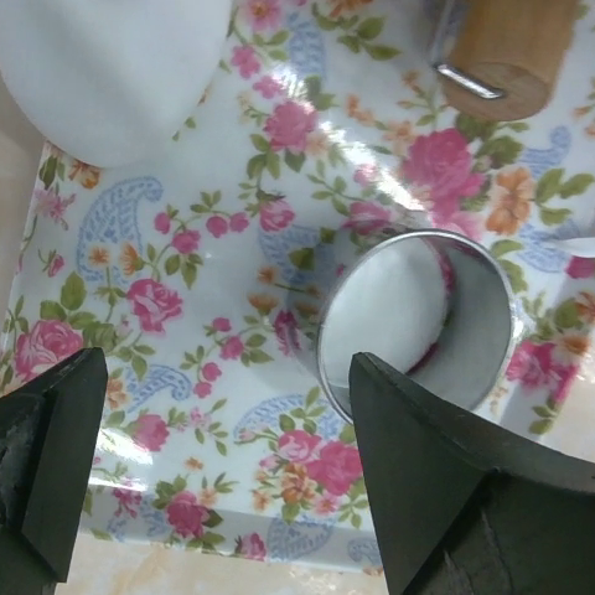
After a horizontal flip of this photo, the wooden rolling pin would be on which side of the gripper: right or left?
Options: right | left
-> left
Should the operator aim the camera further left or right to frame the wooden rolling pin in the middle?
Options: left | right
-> right
